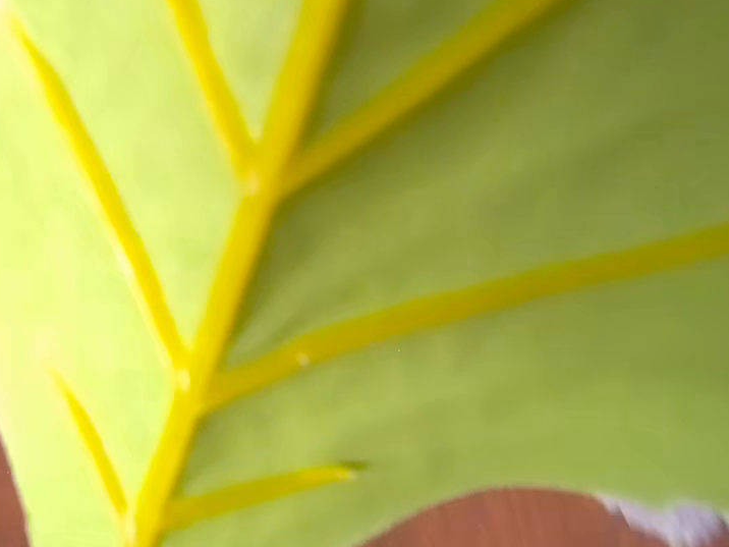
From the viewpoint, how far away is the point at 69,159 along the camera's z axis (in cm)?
6.1

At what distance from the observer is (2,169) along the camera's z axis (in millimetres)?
63

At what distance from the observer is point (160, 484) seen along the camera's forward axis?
0.073 metres

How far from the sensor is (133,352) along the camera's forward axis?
0.069 metres

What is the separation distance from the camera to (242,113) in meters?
0.057
